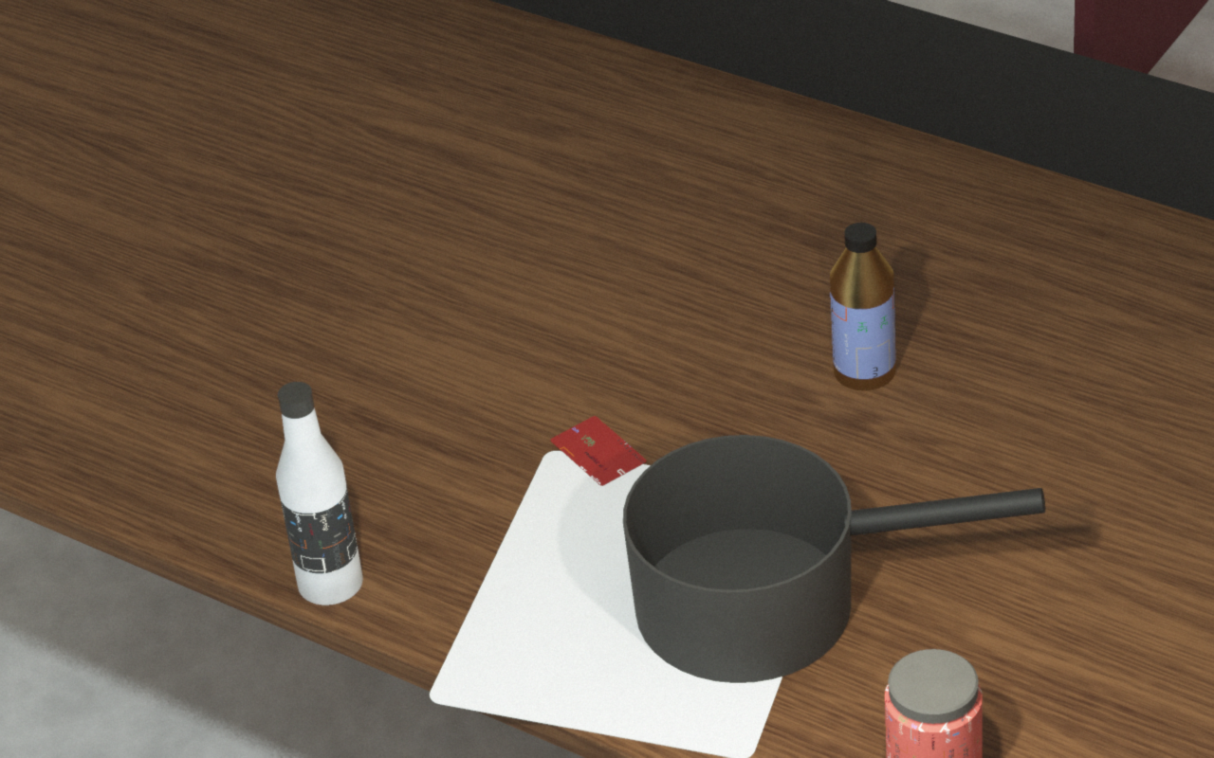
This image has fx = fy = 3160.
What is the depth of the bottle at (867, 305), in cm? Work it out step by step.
Actual size ~ 5.9 cm
Edges: (831, 307), (894, 305)
Size in the image = sqrt((894 - 831)**2 + (307 - 305)**2) = 63 px
Depth = focal length * actual size / size in the image = 3160 * 5.9 / 63 = 295.9 cm
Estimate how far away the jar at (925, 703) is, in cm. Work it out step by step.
Actual size ~ 7.9 cm
Edges: (885, 703), (982, 703)
Size in the image = 982 - 885 = 97 px
Depth = focal length * actual size / size in the image = 3160 * 7.9 / 97 = 257.4 cm
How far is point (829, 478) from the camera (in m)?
2.798
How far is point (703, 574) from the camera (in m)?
2.860
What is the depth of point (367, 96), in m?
3.473
